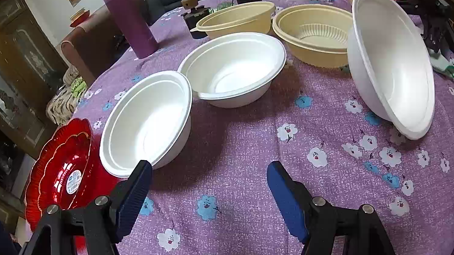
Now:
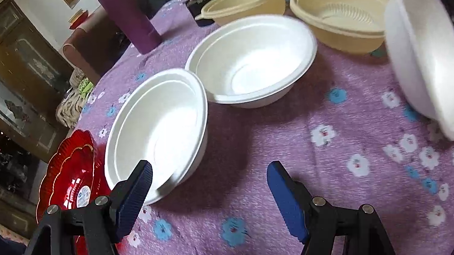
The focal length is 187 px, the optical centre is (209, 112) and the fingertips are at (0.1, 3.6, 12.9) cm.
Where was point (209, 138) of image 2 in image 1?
[191, 131]
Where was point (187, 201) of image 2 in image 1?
[169, 181]
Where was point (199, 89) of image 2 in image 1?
[187, 89]
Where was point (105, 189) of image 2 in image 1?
[97, 173]
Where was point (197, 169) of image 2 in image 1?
[178, 155]
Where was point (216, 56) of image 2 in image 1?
[205, 63]
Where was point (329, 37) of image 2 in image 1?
[303, 53]
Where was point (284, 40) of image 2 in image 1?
[263, 54]
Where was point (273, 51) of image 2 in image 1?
[253, 63]
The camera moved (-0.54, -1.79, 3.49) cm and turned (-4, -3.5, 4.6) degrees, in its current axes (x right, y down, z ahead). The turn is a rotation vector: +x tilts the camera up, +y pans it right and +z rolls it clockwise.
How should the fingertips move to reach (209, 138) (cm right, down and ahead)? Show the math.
Same point in image 1: (191, 131)
Lens distortion: small
Without the rotation = (191, 131) rotated by (4, 3.5, -4.6) degrees = (204, 119)
Disparity in y = 119 − 138 = -19 px
Pixels from centre = 119 − 112 = 7 px
Depth = (focal length × move down − pixels from centre × move ahead) / disparity = (187 × (-1.79) − 7 × 3.49) / (-19) = (-334.73 − 24.43) / (-19) = -359.16 / (-19) = 18.9 cm
Right of the camera = (x − centre x) × depth / focal length = (209 − 209) × 18.9 / 187 = 0.0 cm
Down from the camera = (y − centre y) × depth / focal length = (138 − 112) × 18.9 / 187 = 2.6 cm
Offset = (right, down, depth) − fingertips = (0.0, 2.6, 18.9) − (0.1, 3.6, 12.9) = (-0.1, -1.0, 6.0) cm
Between the fingers? no
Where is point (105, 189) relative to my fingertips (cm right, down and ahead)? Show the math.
Same point in image 1: (97, 173)
Lens distortion: too large to triangulate
Depth by eye ≈ 16.7 cm
Right of the camera ≈ -11.3 cm
Down from the camera ≈ 8.4 cm
Offset = (right, down, depth) − fingertips = (-11.3, 8.4, 16.7) − (0.1, 3.6, 12.9) = (-11.4, 4.8, 3.8) cm
Between the fingers? no
